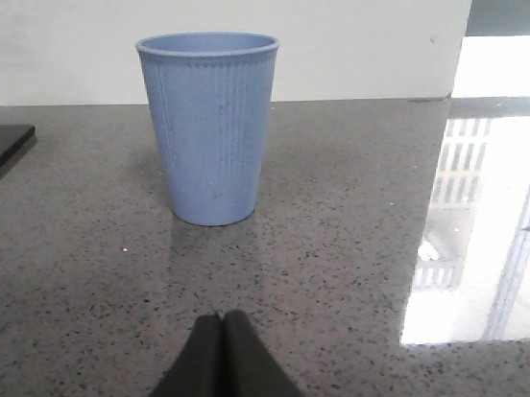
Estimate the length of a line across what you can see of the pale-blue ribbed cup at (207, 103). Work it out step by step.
Physical span ≈ 12.3 cm
Edges: (207, 33), (207, 225)
Apparent span = 225 - 33 = 192 px
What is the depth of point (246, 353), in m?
0.091
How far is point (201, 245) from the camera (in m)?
0.278
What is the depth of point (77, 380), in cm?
19.0
